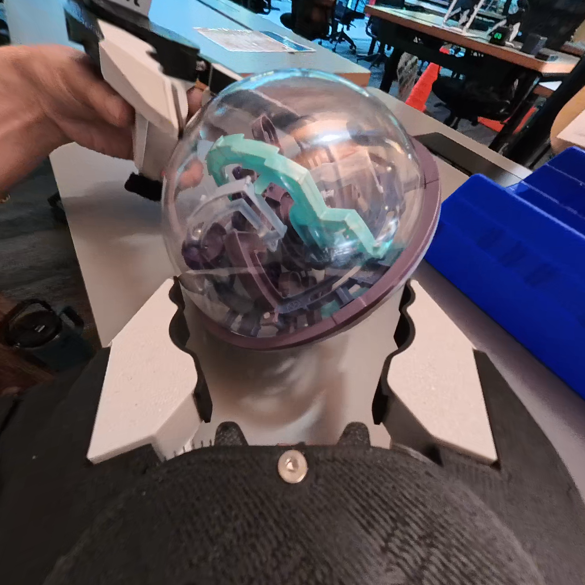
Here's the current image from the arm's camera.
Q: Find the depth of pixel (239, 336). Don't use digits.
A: Twelve centimetres.
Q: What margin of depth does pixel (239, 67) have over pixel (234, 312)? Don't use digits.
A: Forty-two centimetres.
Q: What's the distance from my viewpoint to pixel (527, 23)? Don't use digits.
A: One hundred seventy-seven centimetres.
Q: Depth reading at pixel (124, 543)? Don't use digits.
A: Four centimetres.
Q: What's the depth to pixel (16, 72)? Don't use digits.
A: Eighteen centimetres.
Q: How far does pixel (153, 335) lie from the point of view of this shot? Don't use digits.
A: Nine centimetres.
